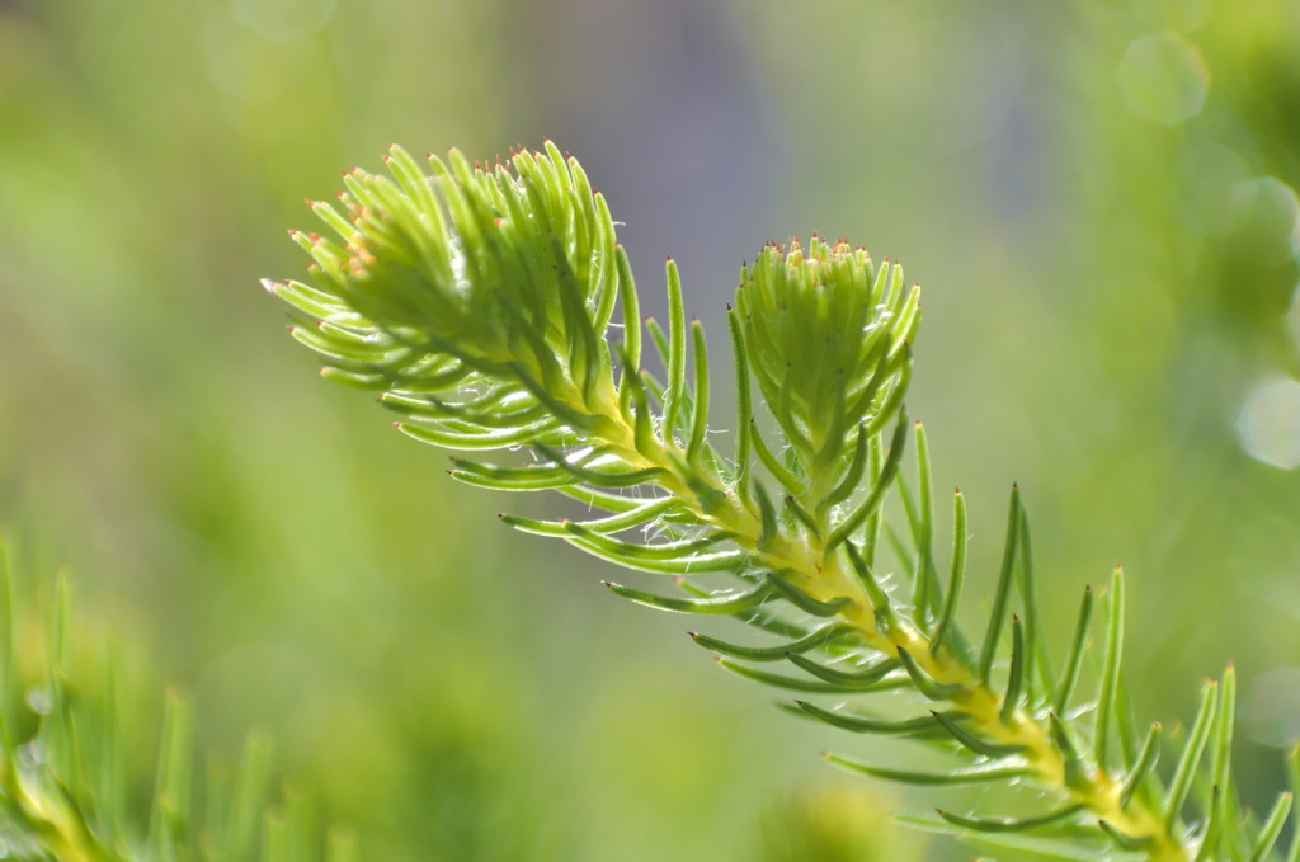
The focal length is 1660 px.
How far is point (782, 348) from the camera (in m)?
0.115
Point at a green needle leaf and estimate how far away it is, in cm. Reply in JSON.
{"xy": [1003, 592], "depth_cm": 11.9}
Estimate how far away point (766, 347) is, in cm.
11.7
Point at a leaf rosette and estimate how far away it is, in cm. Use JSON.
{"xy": [827, 344], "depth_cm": 11.3}
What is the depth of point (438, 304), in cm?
11.5
